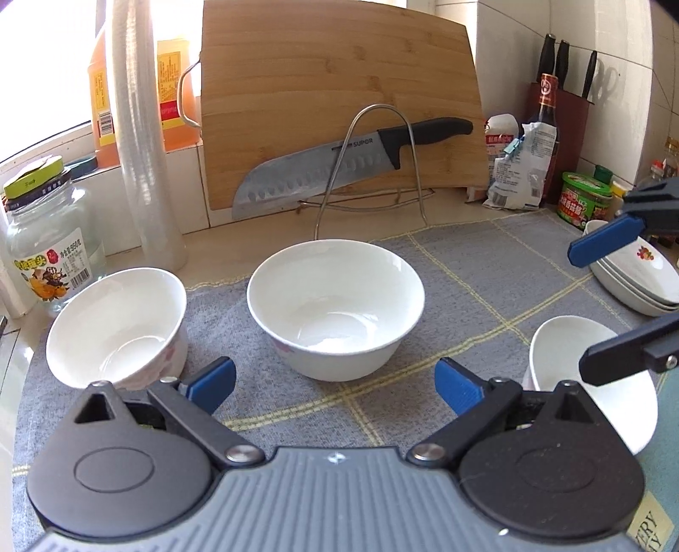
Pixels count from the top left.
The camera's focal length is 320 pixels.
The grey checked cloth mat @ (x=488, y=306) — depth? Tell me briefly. 26.2 cm from the camera.
